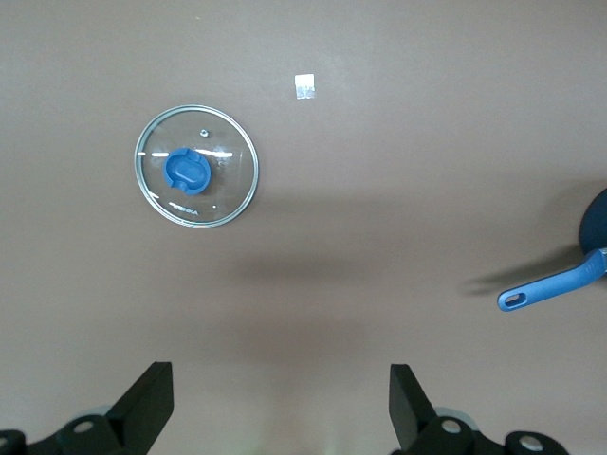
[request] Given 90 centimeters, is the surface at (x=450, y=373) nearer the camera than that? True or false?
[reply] true
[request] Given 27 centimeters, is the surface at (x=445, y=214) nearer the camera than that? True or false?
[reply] false
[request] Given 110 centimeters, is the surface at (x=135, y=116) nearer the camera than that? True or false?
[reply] true
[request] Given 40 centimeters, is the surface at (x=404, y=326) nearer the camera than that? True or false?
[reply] false
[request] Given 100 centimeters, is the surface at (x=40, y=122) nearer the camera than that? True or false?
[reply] true
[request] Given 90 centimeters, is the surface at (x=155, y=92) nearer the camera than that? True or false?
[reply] true
